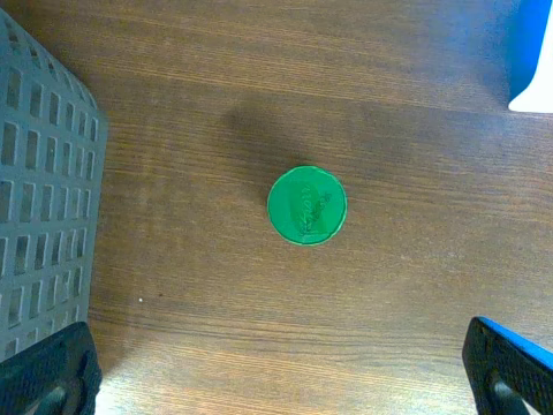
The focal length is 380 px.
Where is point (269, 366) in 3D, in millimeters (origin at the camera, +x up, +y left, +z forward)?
(-166, 8, 391)

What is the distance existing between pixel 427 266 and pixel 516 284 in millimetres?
93

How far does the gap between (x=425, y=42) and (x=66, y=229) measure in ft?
1.317

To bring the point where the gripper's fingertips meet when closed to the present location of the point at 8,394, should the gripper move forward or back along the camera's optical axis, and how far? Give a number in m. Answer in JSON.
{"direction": "back", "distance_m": 0.028}

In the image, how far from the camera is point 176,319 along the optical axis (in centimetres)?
39.7

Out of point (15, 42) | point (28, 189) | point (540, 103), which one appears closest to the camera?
point (15, 42)

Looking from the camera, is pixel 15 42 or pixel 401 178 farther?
pixel 401 178

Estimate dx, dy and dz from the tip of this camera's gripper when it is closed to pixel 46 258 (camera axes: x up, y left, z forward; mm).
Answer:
(-8, 187, 210)

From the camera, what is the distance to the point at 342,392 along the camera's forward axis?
386 millimetres

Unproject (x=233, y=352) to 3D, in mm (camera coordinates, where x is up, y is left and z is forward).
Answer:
(-152, 45, 393)

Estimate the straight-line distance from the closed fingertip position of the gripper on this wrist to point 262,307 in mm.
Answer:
306

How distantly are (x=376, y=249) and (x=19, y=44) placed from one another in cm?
34.4

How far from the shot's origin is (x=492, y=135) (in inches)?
15.18

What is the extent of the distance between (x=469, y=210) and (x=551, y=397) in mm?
355

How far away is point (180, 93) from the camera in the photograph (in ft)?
1.322

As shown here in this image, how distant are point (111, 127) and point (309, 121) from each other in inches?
8.41

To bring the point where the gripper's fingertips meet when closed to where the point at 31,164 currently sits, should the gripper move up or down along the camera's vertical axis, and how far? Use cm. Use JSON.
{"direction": "up", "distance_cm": 6.5}

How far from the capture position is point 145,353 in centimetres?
39.8

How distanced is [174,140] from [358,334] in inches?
11.13

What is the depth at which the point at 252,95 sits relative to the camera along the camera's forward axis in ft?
1.310

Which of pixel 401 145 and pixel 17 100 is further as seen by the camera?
pixel 401 145

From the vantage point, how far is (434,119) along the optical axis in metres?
0.389

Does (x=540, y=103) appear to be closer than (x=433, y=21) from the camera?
Yes

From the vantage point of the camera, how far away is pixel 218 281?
0.396m

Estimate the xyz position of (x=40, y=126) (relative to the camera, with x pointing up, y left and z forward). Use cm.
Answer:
(6.0, 17.4, 27.8)

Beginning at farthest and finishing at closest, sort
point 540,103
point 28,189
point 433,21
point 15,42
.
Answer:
point 433,21, point 540,103, point 28,189, point 15,42

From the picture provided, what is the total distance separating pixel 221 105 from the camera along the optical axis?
400mm
